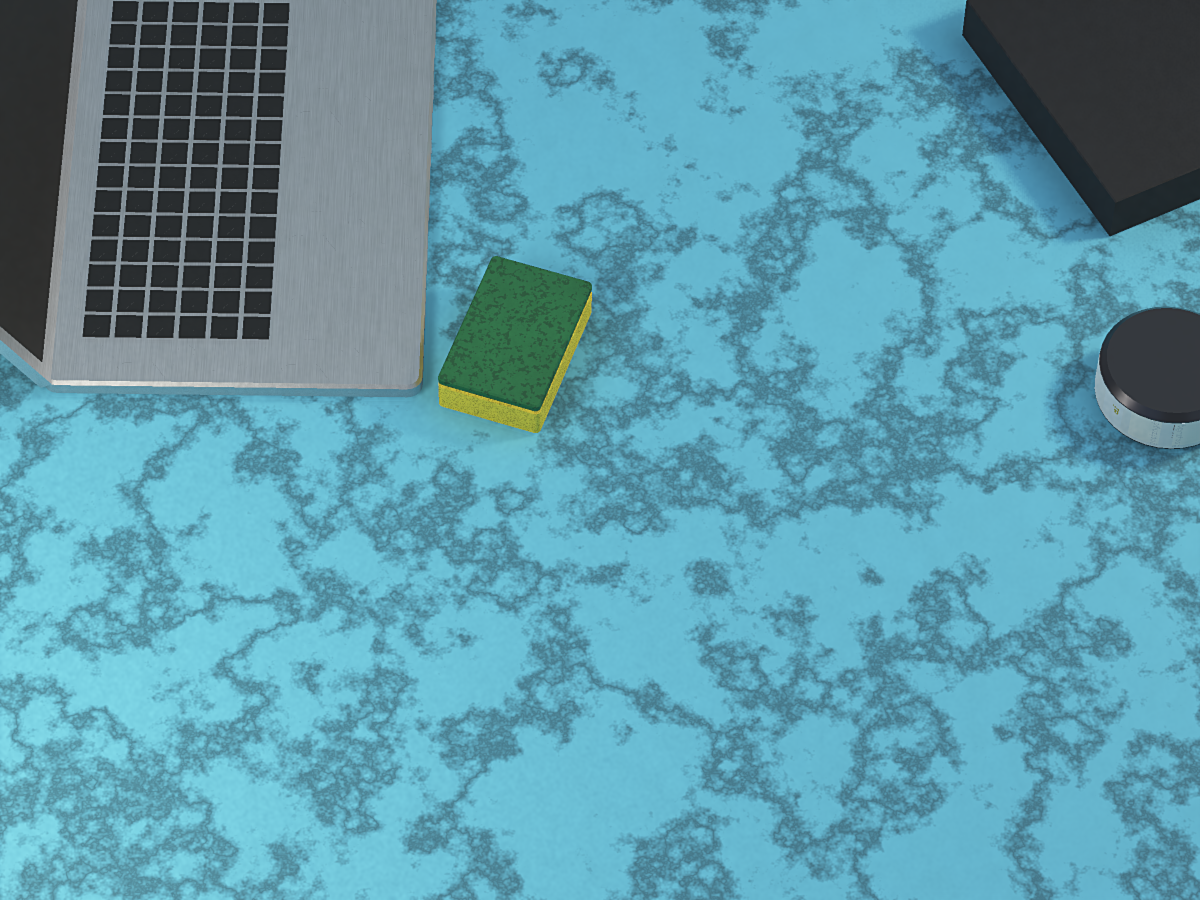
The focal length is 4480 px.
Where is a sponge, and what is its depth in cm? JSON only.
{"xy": [515, 344], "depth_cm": 264.7}
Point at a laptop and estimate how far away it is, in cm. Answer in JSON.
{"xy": [216, 195], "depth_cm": 273.1}
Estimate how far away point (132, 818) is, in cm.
249.1
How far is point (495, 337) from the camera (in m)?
2.650
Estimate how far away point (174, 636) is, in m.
2.560
